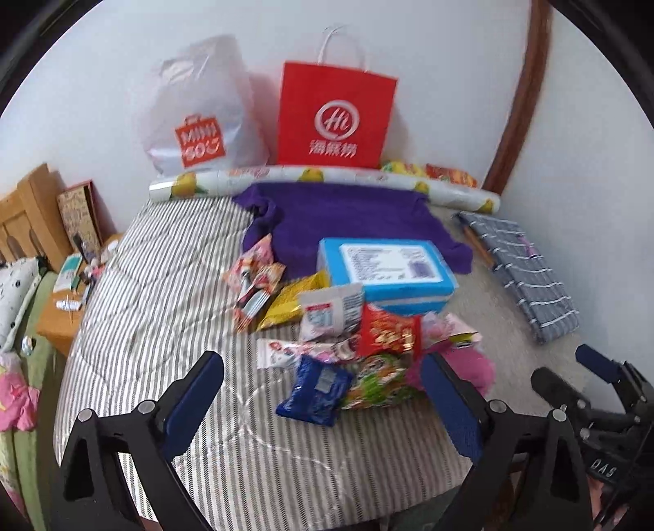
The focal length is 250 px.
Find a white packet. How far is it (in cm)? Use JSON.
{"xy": [332, 310], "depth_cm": 22.8}
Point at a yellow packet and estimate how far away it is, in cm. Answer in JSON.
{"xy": [285, 309], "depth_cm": 24.7}
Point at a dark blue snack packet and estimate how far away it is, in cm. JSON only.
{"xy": [321, 384], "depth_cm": 21.2}
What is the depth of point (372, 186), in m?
0.480
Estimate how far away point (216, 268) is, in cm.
32.2
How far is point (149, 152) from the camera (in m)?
0.369
